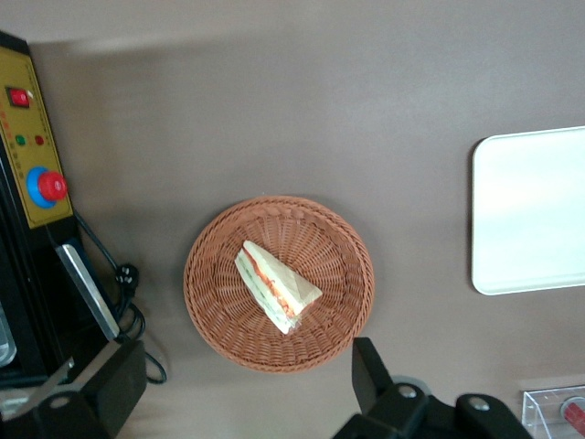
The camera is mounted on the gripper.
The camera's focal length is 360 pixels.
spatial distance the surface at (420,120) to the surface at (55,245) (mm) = 572
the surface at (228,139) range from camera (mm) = 548
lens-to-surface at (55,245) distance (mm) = 504
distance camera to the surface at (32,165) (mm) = 479
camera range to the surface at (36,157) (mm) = 489
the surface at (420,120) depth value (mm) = 545
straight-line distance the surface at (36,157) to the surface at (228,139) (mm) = 267
